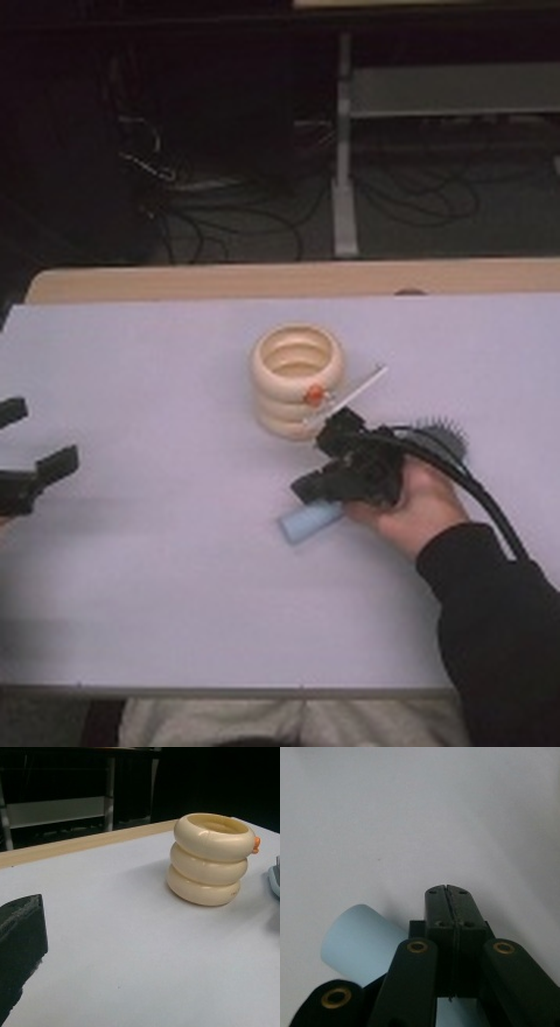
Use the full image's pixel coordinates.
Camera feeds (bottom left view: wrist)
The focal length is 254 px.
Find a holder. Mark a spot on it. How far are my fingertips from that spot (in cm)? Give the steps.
Where the fingertips would meet: at (168, 903), depth ≈ 11.4 cm
Holder: at (206, 857), depth ≈ 29.6 cm
Ahead = object depth - fingertip depth = 29.6 - 11.4 = 18.2 cm
Right of the fingertips ≈ 6.0 cm
Down from the fingertips ≈ -4.2 cm
Distance = √(ahead² + right² + down²) = √(18.2² + 6.0² + (-4.2)²) = 19.6 cm
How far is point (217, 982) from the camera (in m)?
0.235
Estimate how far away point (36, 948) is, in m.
0.082
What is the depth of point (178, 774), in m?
1.505
